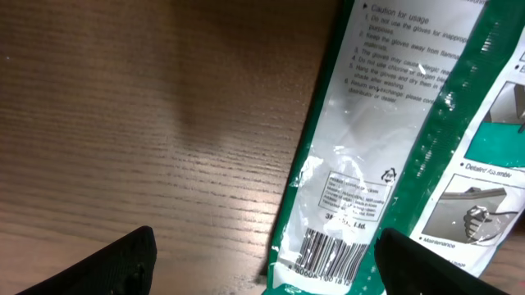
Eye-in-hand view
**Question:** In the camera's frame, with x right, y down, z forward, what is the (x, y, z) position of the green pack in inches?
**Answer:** (2.8, 0.3, 5.2)

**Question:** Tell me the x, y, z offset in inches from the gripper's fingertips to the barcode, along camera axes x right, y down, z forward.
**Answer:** (1.5, 1.2, 2.2)

